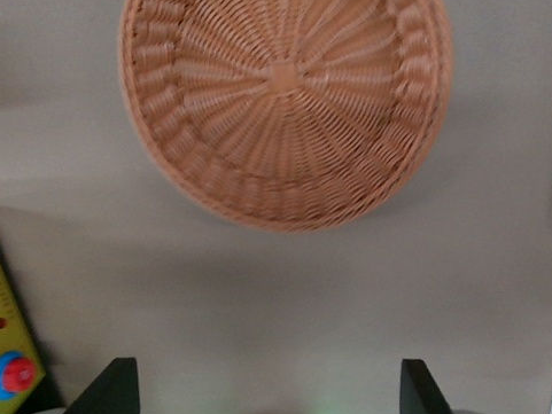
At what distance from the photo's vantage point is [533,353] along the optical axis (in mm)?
534

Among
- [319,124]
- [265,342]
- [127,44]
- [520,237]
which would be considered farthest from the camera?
[265,342]

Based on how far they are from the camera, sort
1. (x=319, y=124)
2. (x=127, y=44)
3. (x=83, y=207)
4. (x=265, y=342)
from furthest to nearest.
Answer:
(x=265, y=342) → (x=83, y=207) → (x=319, y=124) → (x=127, y=44)

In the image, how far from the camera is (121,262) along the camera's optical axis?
563mm

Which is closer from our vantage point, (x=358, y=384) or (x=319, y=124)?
(x=319, y=124)

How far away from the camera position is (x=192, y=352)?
1.992 ft

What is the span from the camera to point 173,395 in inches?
25.33

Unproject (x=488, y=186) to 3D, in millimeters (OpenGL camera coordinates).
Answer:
(227, 22, -461)

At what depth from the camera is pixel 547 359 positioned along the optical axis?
1.750 feet

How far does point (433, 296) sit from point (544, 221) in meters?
0.150

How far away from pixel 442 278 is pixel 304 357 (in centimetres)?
21.0

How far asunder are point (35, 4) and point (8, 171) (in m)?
0.190

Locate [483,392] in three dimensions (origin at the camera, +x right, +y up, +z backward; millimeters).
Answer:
(278, -249, -567)

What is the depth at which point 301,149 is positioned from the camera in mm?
462

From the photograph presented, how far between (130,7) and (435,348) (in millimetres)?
504

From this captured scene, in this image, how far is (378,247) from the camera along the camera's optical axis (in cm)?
50.6

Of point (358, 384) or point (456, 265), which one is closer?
point (456, 265)

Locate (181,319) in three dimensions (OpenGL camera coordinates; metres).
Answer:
(-0.122, -0.147, -0.586)

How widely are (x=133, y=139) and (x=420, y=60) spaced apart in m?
0.307

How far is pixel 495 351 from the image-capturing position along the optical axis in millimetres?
540

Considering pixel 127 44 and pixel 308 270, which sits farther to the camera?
pixel 308 270

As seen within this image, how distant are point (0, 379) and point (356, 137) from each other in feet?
1.672

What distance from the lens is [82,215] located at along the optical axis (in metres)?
0.544
